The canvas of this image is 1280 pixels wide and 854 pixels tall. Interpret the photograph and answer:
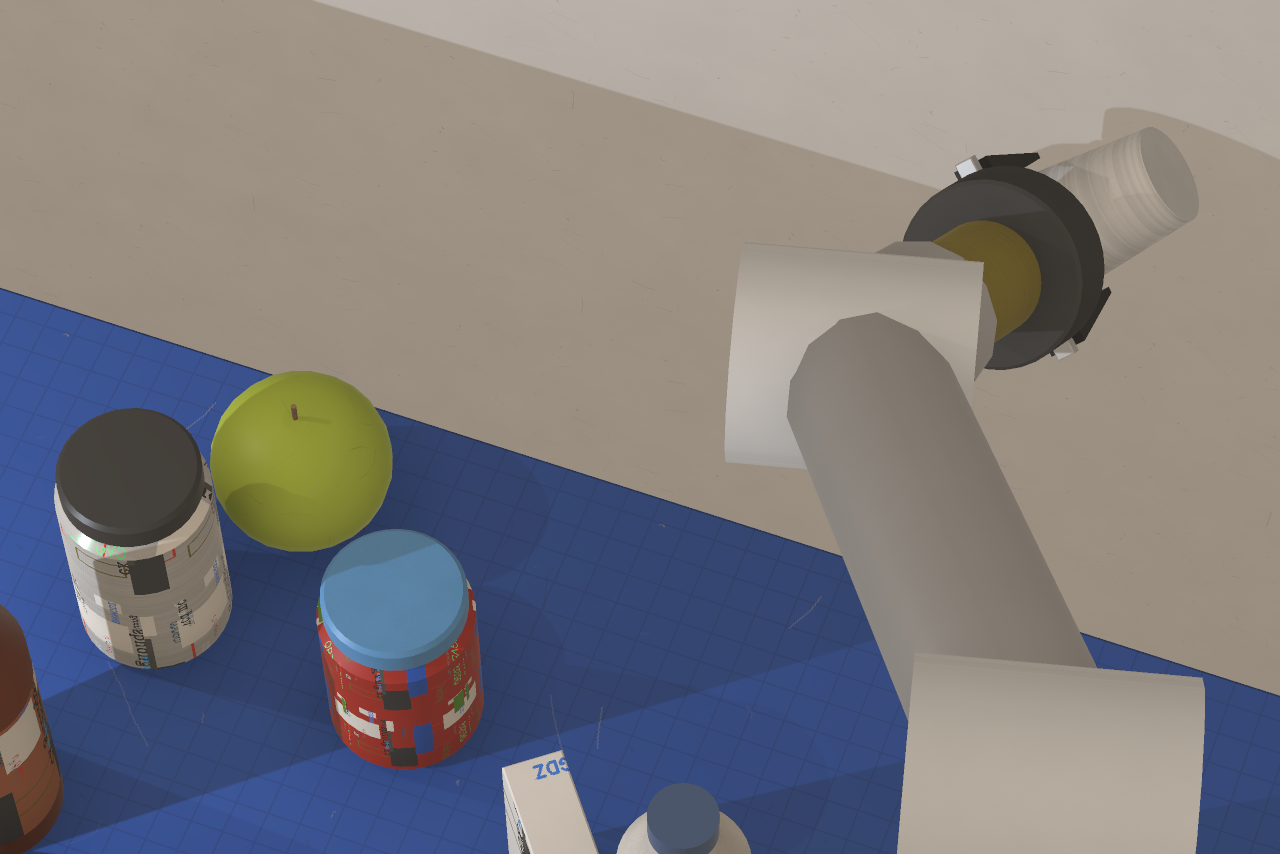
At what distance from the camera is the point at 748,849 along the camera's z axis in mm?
1944

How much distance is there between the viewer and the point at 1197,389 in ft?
8.34

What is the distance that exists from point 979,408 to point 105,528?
768 millimetres

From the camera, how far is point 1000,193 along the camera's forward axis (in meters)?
1.99

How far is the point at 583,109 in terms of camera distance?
2532 millimetres

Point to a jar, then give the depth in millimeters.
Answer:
(400, 649), 1990 millimeters

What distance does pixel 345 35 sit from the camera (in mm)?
2557

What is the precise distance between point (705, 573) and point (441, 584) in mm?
170

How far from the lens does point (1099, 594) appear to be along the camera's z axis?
2.77m

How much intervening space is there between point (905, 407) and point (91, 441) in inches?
17.03

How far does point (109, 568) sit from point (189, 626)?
68 mm

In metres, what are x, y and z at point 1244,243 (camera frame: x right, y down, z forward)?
(0.314, -0.095, 2.409)

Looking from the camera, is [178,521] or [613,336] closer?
[178,521]

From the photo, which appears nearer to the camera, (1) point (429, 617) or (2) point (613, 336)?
(1) point (429, 617)

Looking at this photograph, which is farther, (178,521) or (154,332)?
(154,332)

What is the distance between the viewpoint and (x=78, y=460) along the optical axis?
2.02 meters

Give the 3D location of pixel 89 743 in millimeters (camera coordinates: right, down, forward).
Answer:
(-248, 142, 2090)

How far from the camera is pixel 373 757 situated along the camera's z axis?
207.0 cm
